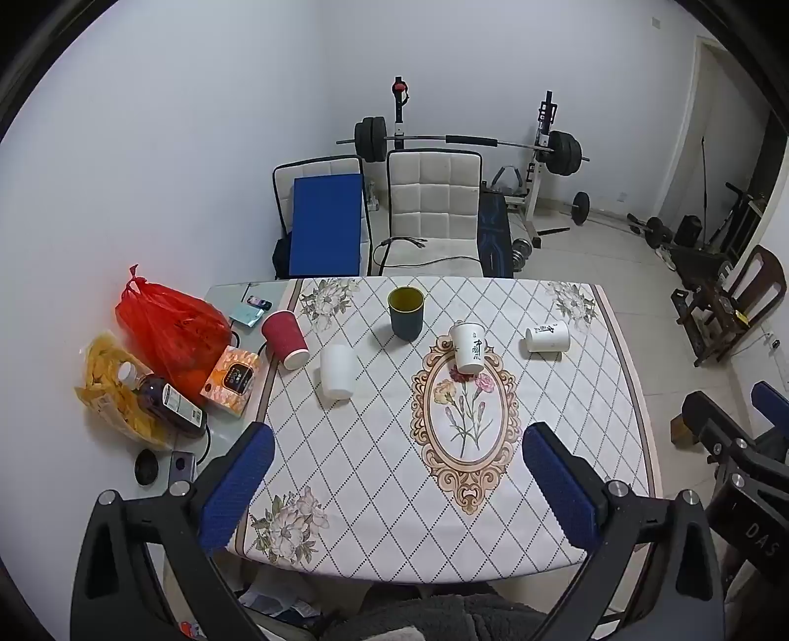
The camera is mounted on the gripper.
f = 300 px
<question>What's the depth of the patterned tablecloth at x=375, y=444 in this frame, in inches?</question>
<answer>20.7 inches</answer>
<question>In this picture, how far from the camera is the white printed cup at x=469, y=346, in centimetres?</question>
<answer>57.0 centimetres</answer>
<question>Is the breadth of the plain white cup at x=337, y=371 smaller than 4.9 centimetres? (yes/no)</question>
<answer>no</answer>
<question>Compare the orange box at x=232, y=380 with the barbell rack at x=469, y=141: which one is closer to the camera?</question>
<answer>the orange box</answer>
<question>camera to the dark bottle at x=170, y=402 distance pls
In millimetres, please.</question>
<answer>441 millimetres</answer>
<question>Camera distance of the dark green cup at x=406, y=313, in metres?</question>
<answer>0.574 metres</answer>
